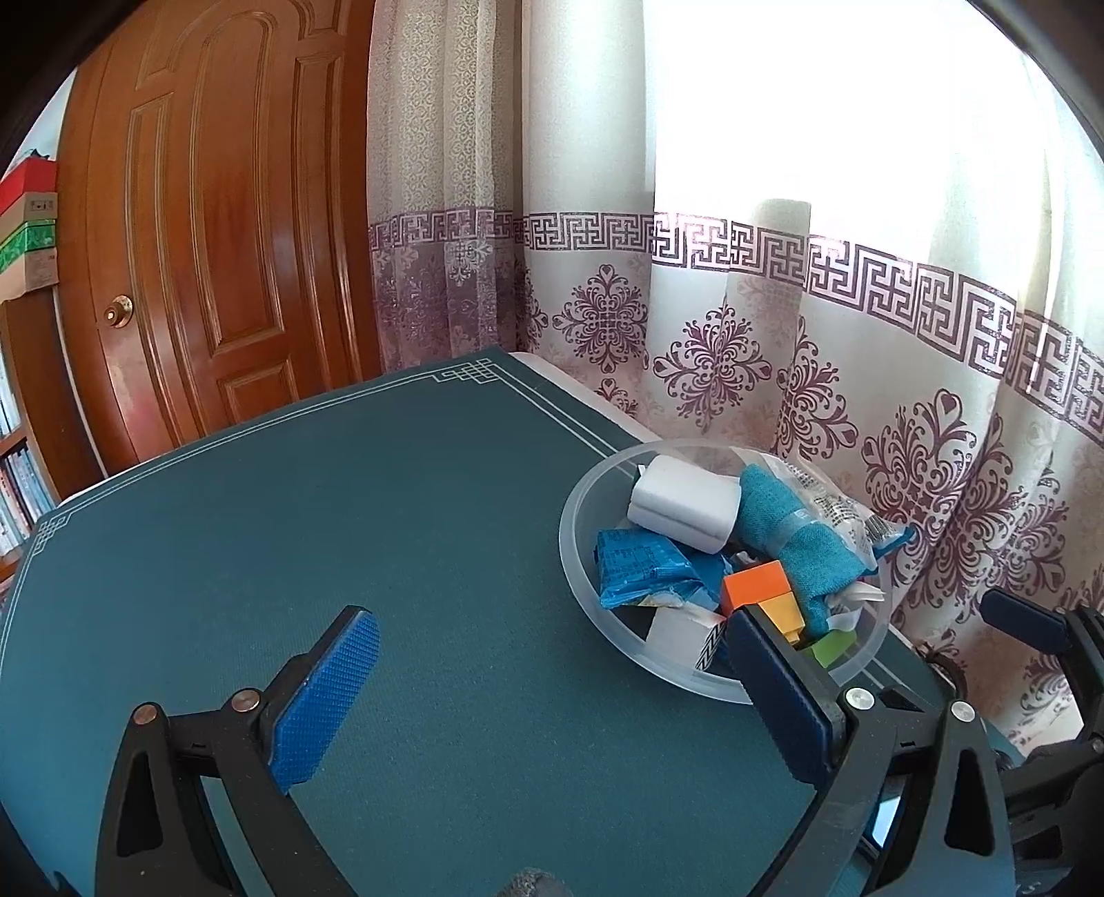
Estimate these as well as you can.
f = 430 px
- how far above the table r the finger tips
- The drop is 10.1 centimetres.
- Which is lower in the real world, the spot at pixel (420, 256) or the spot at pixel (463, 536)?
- It's the spot at pixel (463, 536).
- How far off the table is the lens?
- The camera is at 20.8 centimetres.
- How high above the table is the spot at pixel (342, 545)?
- Its height is 0.0 centimetres.
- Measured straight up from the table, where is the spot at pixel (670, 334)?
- Its height is 10.1 centimetres.
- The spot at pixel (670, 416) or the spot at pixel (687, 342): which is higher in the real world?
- The spot at pixel (687, 342) is higher.
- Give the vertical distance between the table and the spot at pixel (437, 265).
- It's 12.8 centimetres up.
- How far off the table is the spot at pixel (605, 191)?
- Its height is 23.1 centimetres.
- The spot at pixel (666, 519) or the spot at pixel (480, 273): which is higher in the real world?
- It's the spot at pixel (480, 273).
